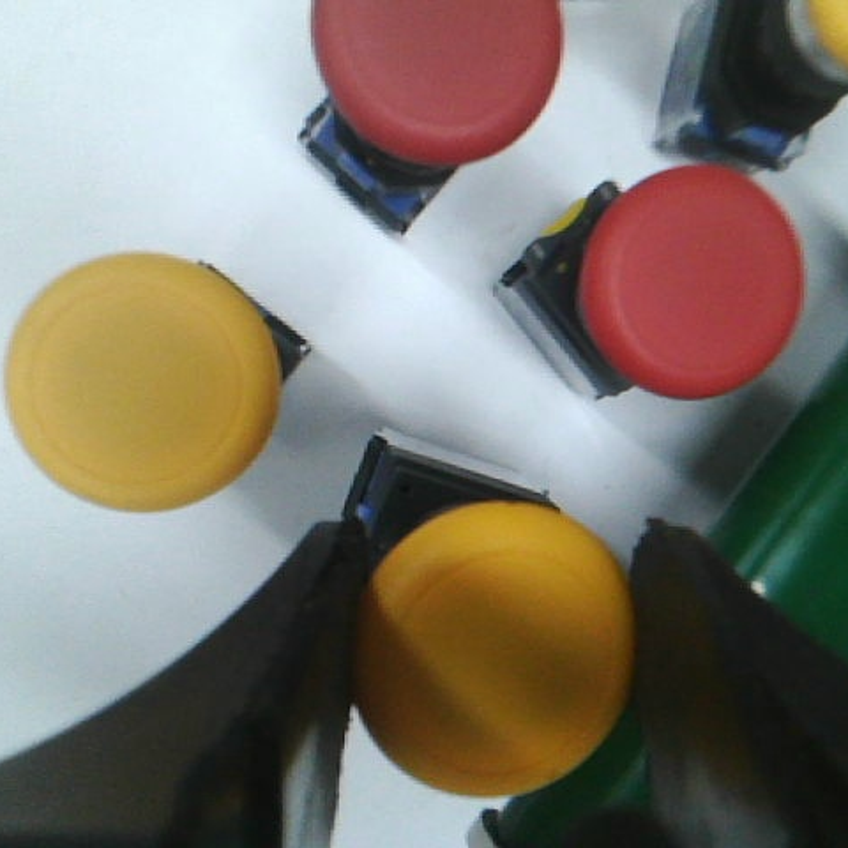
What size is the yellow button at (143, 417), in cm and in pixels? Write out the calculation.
Physical span ≈ 3.8 cm
Edges: (143, 255), (143, 509)
Span in pixels = 509 - 255 = 254 px
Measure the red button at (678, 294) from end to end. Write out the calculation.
Physical span ≈ 3.8 cm
Edges: (611, 362), (772, 201)
Span in pixels = sqrt((772 - 611)^2 + (362 - 201)^2) = 228 px
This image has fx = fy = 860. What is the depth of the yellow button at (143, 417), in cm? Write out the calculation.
Depth = focal length * physical span / span in pixels = 860 * 3.8 / 254 = 12.9 cm
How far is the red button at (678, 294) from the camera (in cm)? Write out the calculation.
Depth = focal length * physical span / span in pixels = 860 * 3.8 / 228 = 14.3 cm
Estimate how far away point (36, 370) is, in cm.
12.5
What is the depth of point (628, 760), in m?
0.15
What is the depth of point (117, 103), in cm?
19.4
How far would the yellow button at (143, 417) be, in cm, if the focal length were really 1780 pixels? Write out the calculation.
Depth = focal length * physical span / span in pixels = 1780 * 3.8 / 254 = 26.6 cm
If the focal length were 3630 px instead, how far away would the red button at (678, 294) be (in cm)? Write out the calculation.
Depth = focal length * physical span / span in pixels = 3630 * 3.8 / 228 = 60.5 cm
